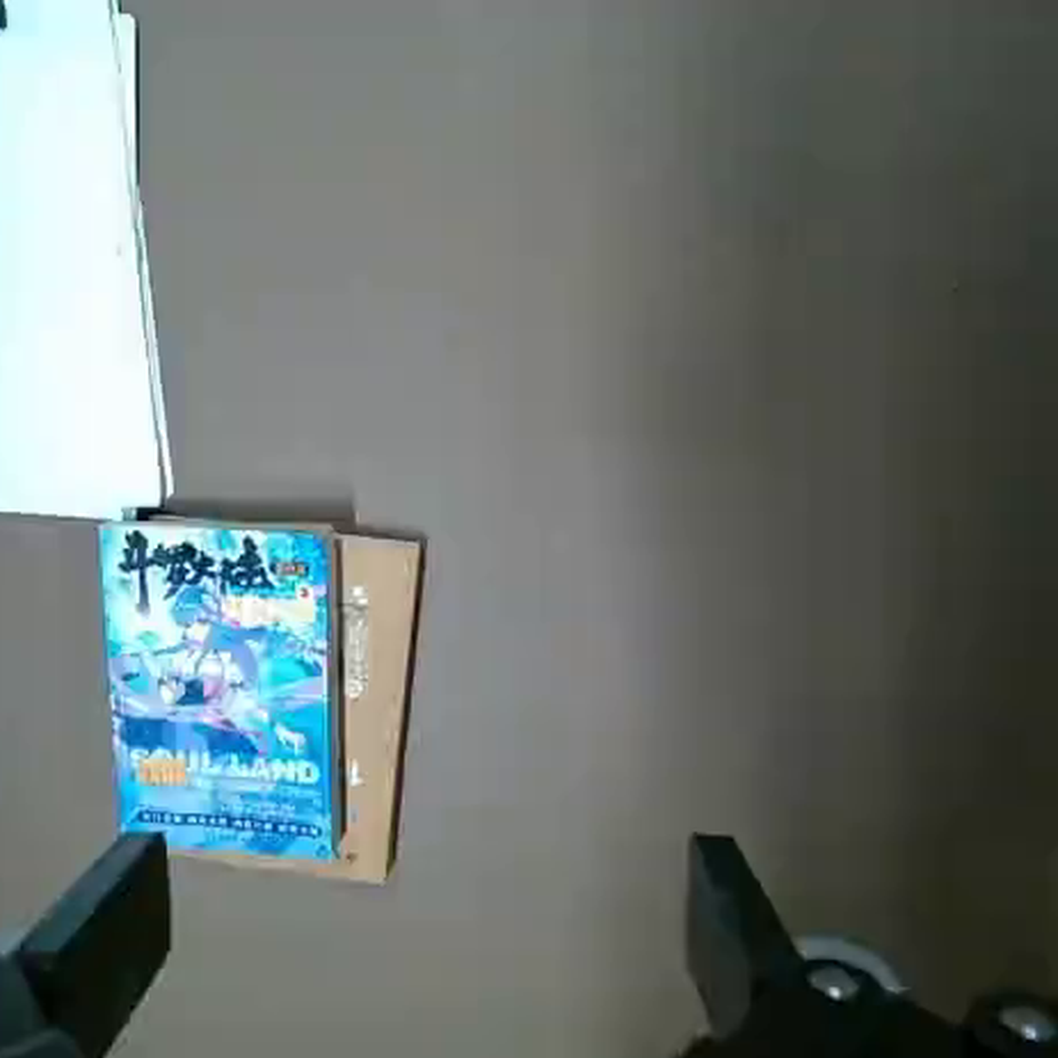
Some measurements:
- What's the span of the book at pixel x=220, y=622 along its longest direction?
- 21.1 centimetres
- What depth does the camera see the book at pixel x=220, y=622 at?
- 53.9 centimetres
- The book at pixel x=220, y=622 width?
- 14.7 centimetres
